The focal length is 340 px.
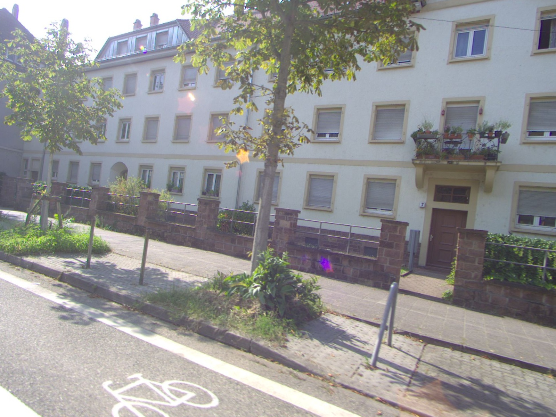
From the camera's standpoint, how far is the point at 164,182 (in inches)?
808

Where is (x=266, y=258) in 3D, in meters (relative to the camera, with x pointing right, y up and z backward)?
(-0.17, -0.71, -4.99)

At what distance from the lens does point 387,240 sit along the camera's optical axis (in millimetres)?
8171

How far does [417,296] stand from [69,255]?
781 centimetres

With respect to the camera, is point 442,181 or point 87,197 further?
point 87,197

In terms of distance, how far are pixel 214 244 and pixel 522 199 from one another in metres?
10.7

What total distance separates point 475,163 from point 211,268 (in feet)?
31.7

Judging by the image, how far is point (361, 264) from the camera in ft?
27.6

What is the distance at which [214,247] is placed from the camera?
10.6 m

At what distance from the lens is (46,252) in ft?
24.2

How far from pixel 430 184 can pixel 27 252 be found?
42.5ft

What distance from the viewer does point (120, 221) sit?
13.1 m

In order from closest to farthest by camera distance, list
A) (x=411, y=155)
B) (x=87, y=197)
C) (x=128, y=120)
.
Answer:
(x=411, y=155) < (x=87, y=197) < (x=128, y=120)

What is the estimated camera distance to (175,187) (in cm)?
2005

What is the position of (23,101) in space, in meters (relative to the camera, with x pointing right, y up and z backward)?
(-5.59, 2.24, -7.45)

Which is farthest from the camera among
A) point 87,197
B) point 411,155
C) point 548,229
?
point 87,197

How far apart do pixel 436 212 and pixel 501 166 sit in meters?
2.60

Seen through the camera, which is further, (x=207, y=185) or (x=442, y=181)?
(x=207, y=185)

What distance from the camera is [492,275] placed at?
7.32 metres

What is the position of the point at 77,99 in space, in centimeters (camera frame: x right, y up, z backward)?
(-512, 268, -869)

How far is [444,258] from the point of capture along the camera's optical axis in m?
13.2

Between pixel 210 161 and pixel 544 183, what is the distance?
48.1ft

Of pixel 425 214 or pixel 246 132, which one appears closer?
pixel 246 132
